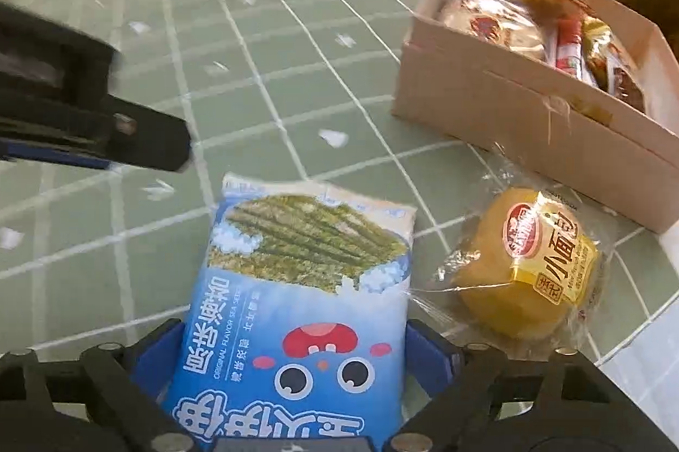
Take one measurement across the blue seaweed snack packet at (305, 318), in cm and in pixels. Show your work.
Real span ≈ 7.3 cm
Edges: (188, 311), (406, 325)
Apparent span = √((406 - 188)² + (325 - 311)²) = 218 px
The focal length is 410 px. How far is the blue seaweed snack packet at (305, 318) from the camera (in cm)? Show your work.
Depth = focal length · real span / apparent span = 410 · 7.3 / 218 = 13.7 cm
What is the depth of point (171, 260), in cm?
18.7
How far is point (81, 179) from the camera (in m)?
0.218
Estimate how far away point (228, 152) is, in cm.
22.2
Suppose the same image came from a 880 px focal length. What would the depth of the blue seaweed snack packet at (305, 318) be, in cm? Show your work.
Depth = focal length · real span / apparent span = 880 · 7.3 / 218 = 29.5 cm
